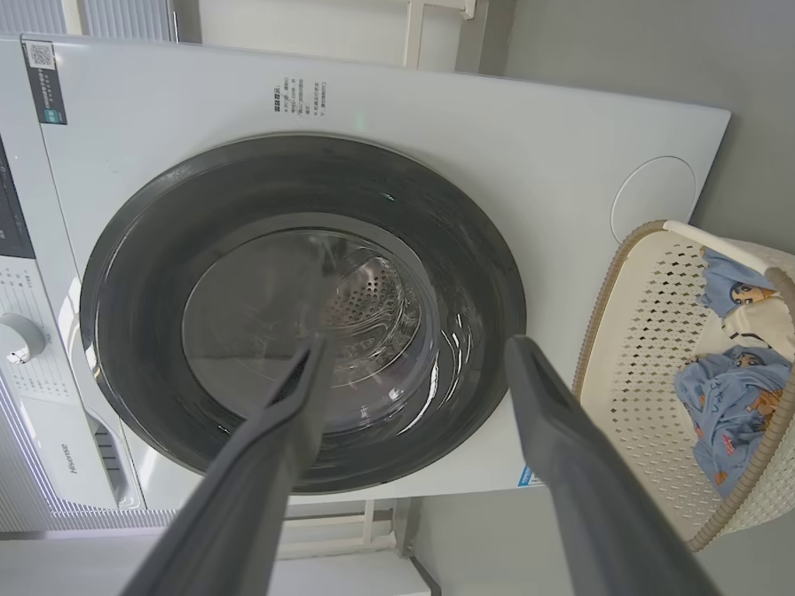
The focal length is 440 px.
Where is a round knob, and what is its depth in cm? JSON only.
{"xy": [13, 336], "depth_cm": 43.2}
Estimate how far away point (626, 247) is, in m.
0.452
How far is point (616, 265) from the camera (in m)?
0.467
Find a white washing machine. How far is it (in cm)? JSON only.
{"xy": [461, 134], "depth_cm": 41.7}
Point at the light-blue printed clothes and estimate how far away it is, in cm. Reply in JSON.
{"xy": [728, 402], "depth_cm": 39.0}
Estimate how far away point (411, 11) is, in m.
1.062
